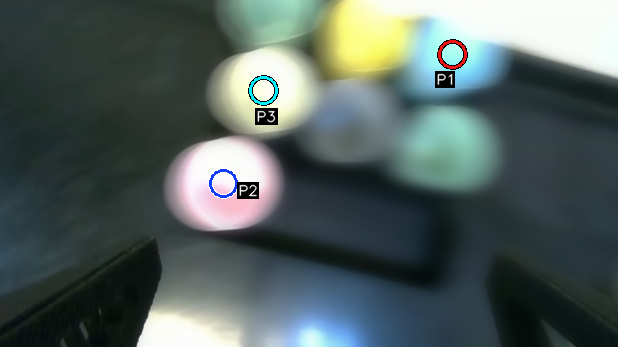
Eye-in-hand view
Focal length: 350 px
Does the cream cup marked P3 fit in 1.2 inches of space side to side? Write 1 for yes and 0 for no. 0
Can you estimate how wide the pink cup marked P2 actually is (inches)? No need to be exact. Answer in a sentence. The span of the pink cup marked P2 from edge to edge is 3 inches.
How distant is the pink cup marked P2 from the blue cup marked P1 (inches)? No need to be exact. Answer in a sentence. Between the blue cup marked P1 and the pink cup marked P2, the distance is 9 inches.
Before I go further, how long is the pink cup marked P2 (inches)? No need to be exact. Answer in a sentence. End to end, the pink cup marked P2 spans about 5 inches.
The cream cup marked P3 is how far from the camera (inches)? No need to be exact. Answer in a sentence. The camera is separated from the cream cup marked P3 by 12 inches.
